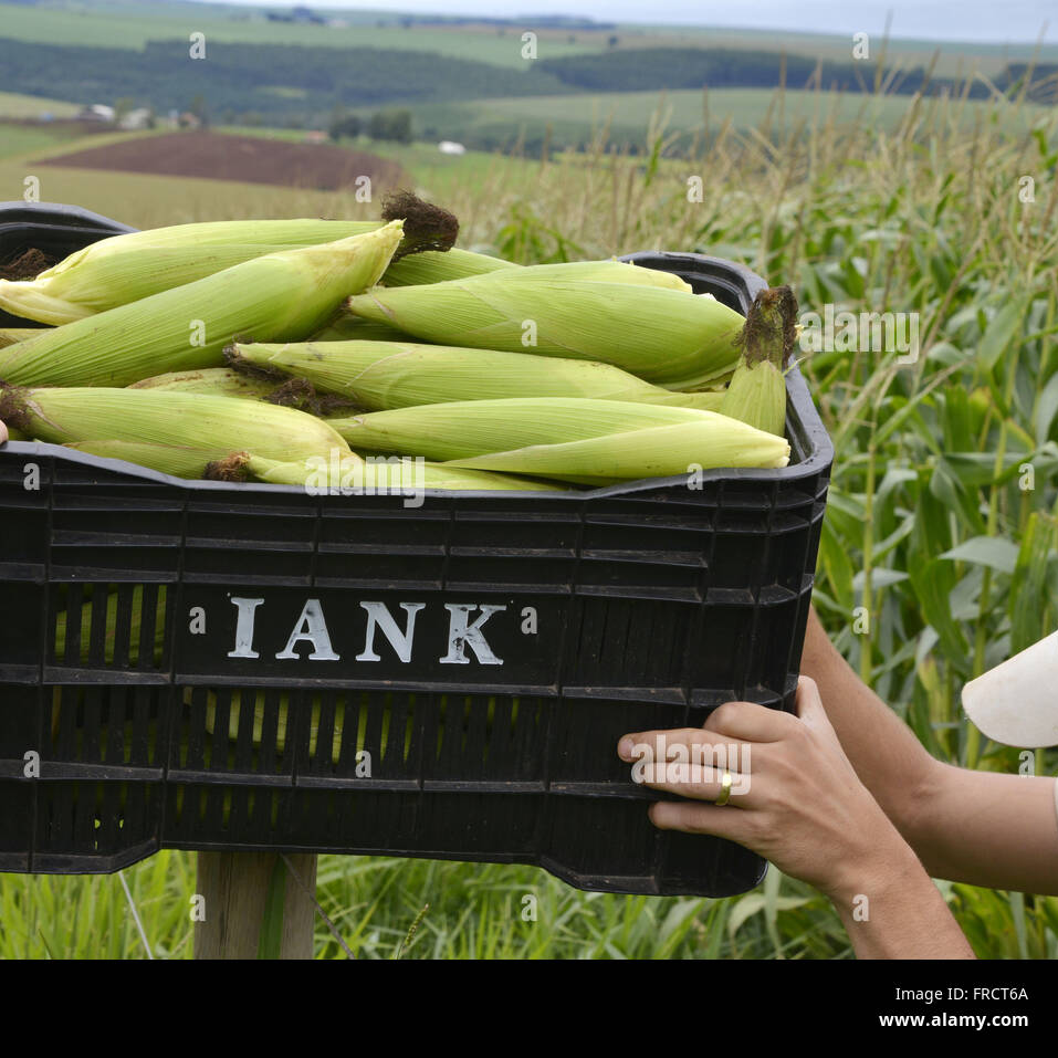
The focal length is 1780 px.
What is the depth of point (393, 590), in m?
0.94
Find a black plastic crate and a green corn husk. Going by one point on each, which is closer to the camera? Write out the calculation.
Black plastic crate: pixel (276, 735), depth ≈ 96.1 cm
Green corn husk: pixel (450, 376), depth ≈ 105.9 cm
Depths: 96.1 < 105.9
Answer: black plastic crate
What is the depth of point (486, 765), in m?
0.98
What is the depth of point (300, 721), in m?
0.96
